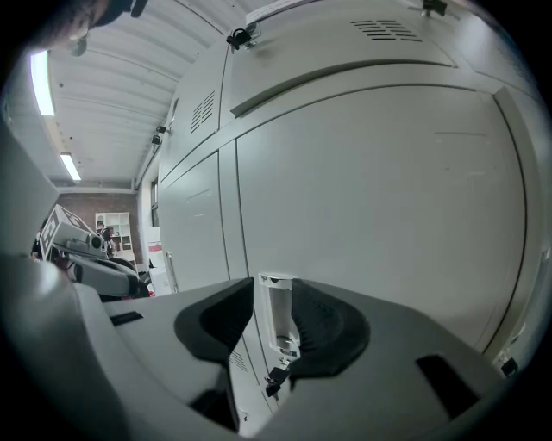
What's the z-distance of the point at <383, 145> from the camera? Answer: 6.7 centimetres
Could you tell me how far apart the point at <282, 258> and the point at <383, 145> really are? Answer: 11.7 centimetres
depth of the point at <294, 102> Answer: 9.6 centimetres
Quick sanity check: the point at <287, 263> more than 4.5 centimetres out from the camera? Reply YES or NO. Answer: YES
